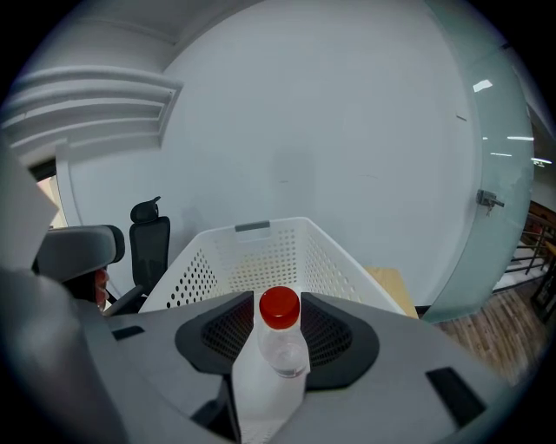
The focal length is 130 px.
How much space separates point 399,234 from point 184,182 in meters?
1.611

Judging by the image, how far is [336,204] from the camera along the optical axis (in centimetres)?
65.1

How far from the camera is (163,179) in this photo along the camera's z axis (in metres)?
1.093

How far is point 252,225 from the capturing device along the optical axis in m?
0.297

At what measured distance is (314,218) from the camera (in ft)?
2.378

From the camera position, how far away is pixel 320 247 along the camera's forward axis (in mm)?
247

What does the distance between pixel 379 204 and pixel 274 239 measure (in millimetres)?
602

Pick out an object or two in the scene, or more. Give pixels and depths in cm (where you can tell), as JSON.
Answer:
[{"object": "clear bottle", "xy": [284, 352]}, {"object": "white basket", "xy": [260, 256], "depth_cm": 32.5}]

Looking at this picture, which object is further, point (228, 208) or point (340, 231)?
point (228, 208)

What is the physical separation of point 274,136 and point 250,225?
577mm

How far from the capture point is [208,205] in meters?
0.986

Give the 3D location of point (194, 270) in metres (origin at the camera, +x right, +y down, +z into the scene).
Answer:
(-0.159, 0.085, 0.221)

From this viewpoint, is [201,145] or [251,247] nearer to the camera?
[251,247]

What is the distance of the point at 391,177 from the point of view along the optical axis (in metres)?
0.496

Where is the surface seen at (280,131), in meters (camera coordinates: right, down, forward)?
(0.015, -0.498, 0.598)

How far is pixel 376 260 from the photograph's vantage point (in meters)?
0.681

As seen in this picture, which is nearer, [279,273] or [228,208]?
[279,273]

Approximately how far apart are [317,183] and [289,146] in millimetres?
239
